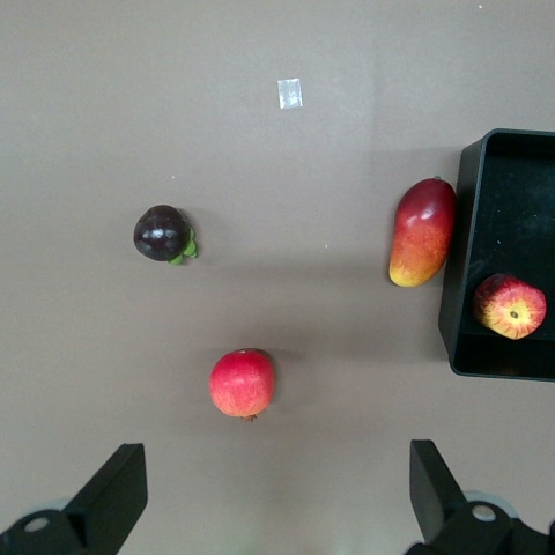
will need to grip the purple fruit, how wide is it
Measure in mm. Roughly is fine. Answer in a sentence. The breadth of the purple fruit is about 55 millimeters.
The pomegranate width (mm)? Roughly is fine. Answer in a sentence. Edge to edge, the pomegranate spans 76 millimeters.
